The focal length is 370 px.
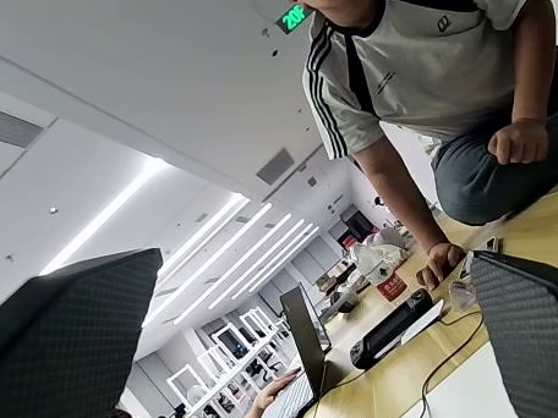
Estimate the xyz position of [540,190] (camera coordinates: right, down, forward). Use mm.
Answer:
(556, -42, 738)

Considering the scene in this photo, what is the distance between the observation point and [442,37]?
0.789 meters

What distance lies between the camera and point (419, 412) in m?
0.385

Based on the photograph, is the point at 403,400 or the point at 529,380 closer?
the point at 529,380

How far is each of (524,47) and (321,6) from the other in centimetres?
42.9

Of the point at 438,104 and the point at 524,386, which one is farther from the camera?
the point at 438,104

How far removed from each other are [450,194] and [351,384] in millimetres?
482

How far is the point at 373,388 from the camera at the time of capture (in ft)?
1.826

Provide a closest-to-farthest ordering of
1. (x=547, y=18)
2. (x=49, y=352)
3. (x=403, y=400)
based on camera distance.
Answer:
(x=49, y=352) < (x=403, y=400) < (x=547, y=18)

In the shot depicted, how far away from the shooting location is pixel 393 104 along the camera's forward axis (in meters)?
0.882

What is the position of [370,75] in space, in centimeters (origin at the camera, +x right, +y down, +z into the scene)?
(21.2, -30.8, 86.5)

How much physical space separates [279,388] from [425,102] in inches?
35.53

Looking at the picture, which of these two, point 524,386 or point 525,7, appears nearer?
point 524,386

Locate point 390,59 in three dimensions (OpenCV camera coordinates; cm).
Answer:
(25.1, -33.3, 83.4)

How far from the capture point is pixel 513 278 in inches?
2.75

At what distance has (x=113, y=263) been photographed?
7.9cm

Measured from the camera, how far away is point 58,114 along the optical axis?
2.390 meters

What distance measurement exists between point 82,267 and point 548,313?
0.279 feet

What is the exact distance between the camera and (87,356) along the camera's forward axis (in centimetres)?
6.9

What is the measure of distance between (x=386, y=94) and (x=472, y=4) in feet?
0.789

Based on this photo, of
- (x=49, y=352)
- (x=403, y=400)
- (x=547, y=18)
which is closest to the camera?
(x=49, y=352)

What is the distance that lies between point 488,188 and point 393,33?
0.391 meters

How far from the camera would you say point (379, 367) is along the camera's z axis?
614mm
